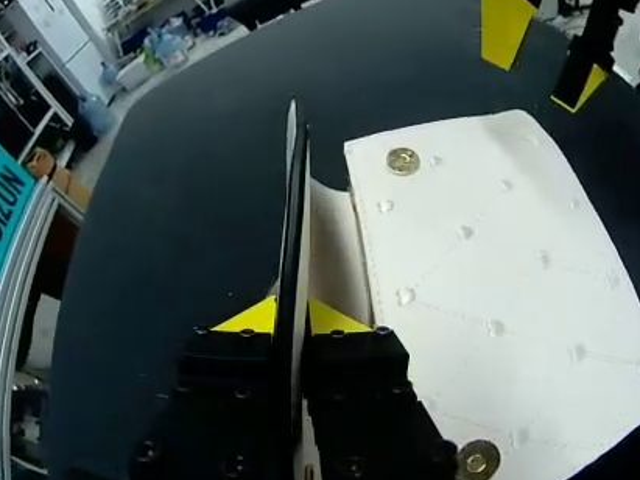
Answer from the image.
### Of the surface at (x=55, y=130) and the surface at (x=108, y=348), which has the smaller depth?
The surface at (x=108, y=348).

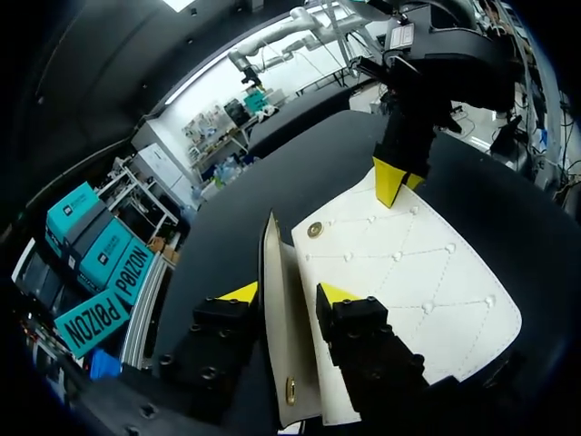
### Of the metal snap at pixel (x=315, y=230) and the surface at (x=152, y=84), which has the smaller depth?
The metal snap at pixel (x=315, y=230).

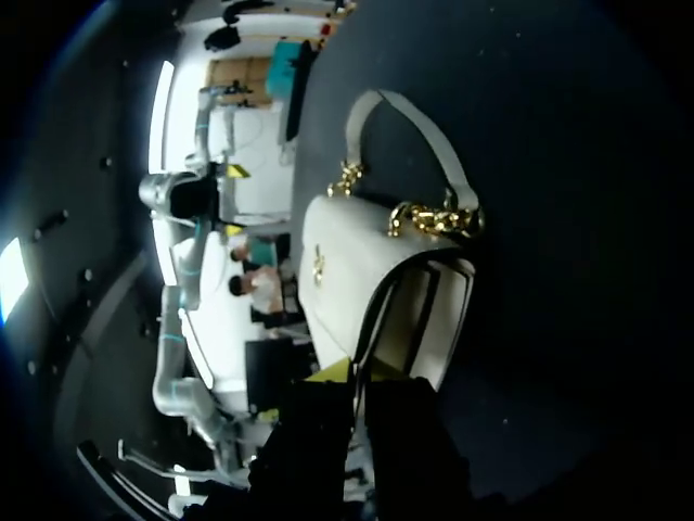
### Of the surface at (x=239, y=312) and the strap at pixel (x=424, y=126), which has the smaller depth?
The strap at pixel (x=424, y=126).

